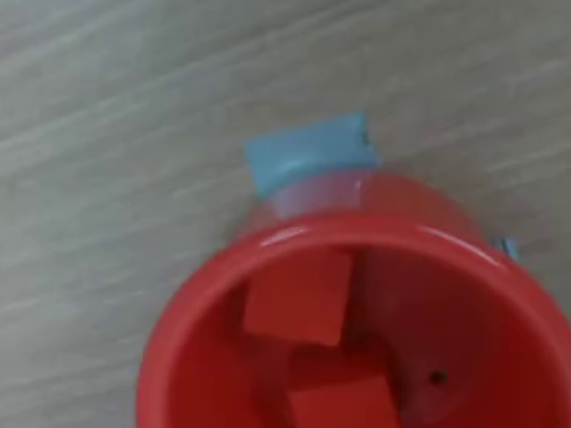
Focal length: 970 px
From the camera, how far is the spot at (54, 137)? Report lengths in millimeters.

270

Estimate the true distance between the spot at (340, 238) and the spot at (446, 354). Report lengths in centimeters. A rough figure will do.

9

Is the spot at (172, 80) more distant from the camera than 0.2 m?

Yes.

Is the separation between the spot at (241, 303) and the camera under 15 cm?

No.

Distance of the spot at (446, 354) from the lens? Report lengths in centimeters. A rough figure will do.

27

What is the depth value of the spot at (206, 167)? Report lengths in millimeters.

270

